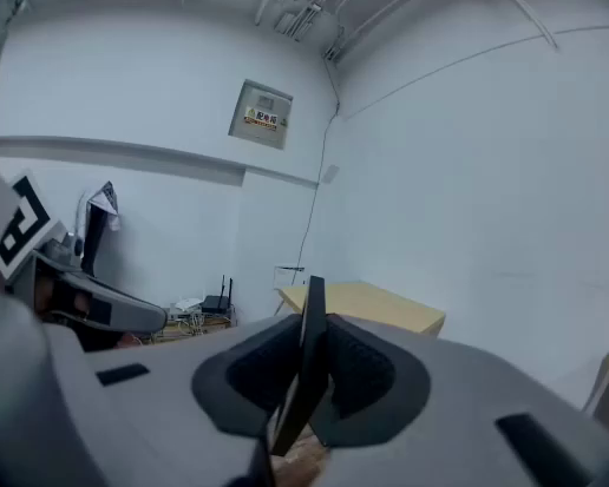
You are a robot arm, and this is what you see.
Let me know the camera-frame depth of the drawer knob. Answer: No drawer knob in view, so I can't say.
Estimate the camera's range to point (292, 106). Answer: around 1.31 m
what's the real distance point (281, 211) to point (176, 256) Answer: around 0.90 m
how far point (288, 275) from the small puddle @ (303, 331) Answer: I can't tell, because I don't see any small puddle.
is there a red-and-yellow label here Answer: yes
